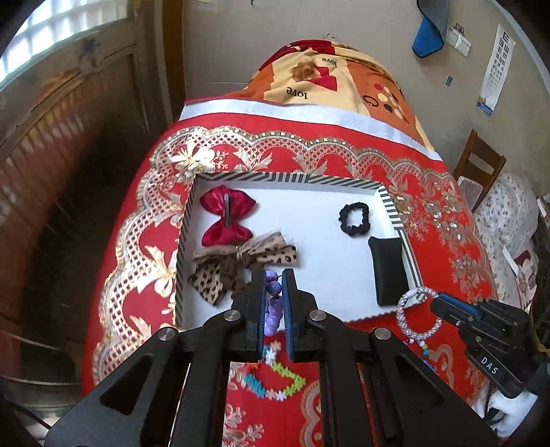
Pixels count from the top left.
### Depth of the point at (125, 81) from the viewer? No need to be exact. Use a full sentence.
The point at (125, 81) is at a depth of 33 centimeters.

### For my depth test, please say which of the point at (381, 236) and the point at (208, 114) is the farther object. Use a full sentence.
Out of the point at (381, 236) and the point at (208, 114), the one further from the camera is the point at (208, 114).

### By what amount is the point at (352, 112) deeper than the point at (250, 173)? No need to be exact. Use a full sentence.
Compared with the point at (250, 173), the point at (352, 112) is farther from the lens by 9 centimeters.

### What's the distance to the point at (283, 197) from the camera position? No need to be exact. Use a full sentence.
The picture puts the point at (283, 197) at a depth of 34 centimeters.

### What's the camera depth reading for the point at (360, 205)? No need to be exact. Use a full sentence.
From where the picture was taken, the point at (360, 205) is about 34 centimeters away.

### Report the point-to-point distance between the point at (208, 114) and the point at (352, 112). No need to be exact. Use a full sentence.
Taking depth into account, the point at (208, 114) and the point at (352, 112) are 32 centimeters apart.

